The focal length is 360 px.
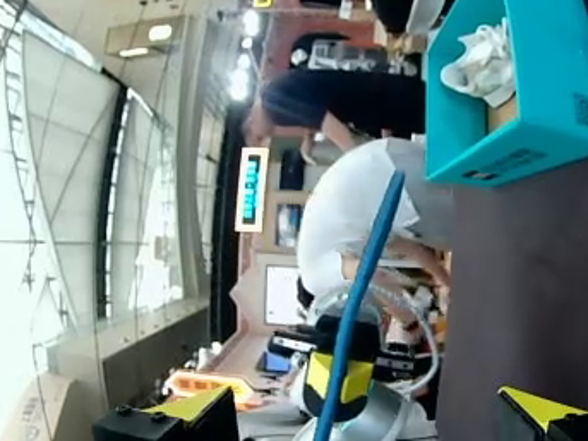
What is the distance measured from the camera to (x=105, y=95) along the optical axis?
555.9cm

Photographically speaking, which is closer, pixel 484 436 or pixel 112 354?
pixel 484 436

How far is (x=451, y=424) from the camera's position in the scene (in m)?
0.74

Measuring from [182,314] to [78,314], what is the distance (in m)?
2.29

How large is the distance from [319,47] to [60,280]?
5.05 meters

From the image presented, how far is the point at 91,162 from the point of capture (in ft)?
17.79

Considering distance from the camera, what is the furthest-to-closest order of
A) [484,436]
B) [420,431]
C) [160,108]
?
1. [160,108]
2. [420,431]
3. [484,436]

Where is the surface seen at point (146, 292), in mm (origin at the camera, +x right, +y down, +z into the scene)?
(-2871, 1276, 6433)

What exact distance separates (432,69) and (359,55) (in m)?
4.28

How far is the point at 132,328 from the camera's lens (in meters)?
5.77

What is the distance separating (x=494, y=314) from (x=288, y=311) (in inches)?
259.29

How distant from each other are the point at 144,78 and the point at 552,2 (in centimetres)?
687.4

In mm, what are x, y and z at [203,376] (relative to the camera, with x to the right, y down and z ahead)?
(-1398, 2187, 4785)

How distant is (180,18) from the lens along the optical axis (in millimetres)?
5475

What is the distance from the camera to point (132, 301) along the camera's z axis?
20.141 ft

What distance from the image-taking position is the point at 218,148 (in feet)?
24.31

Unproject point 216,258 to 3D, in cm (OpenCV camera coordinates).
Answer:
(-166.8, 77.1, 761.0)

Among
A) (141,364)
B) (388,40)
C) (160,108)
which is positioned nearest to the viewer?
(388,40)

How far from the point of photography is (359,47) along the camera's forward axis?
4579 mm

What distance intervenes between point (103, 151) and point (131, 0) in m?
2.70

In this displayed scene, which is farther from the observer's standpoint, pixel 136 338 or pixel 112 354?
pixel 136 338

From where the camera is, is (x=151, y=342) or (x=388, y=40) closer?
(x=388, y=40)

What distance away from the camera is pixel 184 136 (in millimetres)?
6504
